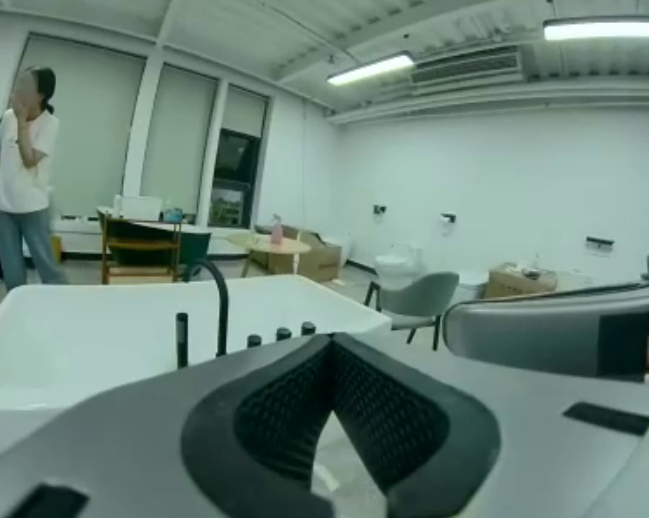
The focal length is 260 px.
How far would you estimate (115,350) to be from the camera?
96.5 cm

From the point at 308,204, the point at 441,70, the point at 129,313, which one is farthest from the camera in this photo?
the point at 308,204

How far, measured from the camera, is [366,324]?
1.11m

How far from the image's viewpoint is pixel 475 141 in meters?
2.77

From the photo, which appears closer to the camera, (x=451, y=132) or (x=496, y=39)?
(x=496, y=39)

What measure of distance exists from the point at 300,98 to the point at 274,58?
3.122 feet

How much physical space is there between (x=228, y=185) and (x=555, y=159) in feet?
13.66

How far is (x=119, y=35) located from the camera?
187.1cm

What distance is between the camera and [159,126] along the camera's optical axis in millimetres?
2675

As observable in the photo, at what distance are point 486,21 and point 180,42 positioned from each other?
10.761 feet

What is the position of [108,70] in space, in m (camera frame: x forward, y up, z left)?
(2.029, 2.071, 2.534)

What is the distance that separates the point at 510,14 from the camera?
1.32 m

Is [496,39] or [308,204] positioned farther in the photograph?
[308,204]

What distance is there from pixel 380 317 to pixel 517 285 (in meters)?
1.63

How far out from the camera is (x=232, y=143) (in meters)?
3.41

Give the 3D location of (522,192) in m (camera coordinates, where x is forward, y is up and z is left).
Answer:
(2.482, 0.678, -2.236)

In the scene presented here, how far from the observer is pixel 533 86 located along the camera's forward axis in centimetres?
179.9

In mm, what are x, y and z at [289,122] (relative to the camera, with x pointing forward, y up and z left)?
(3685, 2100, 545)

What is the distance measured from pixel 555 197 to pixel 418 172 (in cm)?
174.7

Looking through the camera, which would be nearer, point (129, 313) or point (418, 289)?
point (129, 313)

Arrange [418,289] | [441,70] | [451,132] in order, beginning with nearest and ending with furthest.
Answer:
[418,289], [441,70], [451,132]

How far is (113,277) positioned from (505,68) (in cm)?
403.5

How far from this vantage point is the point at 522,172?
2.45 meters
